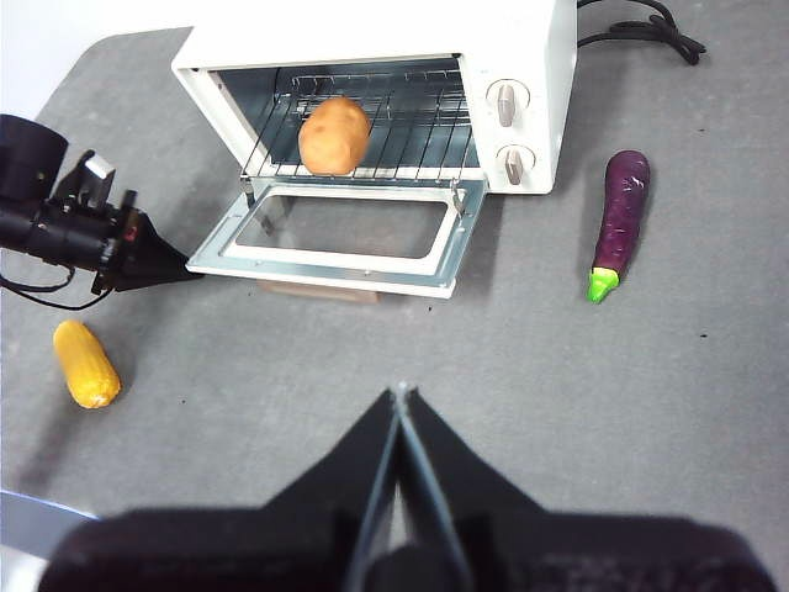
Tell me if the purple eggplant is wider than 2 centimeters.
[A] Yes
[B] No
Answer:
[A] Yes
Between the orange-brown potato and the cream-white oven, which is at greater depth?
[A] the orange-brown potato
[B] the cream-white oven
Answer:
[A] the orange-brown potato
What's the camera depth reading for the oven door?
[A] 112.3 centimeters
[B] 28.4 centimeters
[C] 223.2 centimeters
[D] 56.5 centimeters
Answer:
[D] 56.5 centimeters
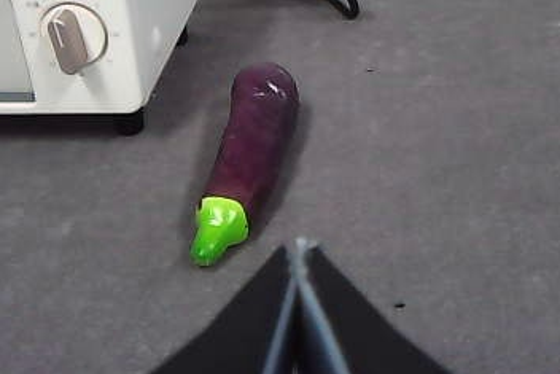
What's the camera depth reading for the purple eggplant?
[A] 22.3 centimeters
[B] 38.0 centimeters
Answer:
[B] 38.0 centimeters
